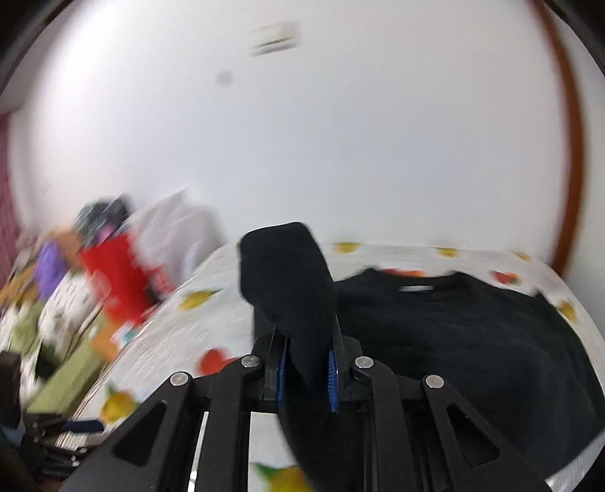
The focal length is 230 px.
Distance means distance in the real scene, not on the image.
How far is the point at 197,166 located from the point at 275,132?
239 mm

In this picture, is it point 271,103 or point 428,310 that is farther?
point 271,103

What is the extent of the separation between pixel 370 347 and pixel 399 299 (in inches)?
4.05

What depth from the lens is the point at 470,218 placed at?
17.90 inches

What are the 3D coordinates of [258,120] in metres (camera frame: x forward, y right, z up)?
(0.467, -0.115, 0.316)

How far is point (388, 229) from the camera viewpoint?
517mm

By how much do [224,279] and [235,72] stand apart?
496mm

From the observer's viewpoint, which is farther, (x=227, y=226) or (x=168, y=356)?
(x=227, y=226)

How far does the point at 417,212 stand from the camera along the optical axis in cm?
48.4

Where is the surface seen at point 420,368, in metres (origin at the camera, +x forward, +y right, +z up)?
(0.209, 0.123, -0.123)

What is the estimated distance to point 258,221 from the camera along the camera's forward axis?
1.905ft

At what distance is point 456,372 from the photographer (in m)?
0.193

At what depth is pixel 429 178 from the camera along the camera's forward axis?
1.458 feet

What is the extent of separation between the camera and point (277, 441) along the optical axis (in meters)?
0.162

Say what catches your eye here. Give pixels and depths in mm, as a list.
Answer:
- garment (473, 341): 223 mm

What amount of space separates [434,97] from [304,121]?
0.299 metres

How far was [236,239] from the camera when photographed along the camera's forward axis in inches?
24.31

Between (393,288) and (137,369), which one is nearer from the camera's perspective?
(137,369)
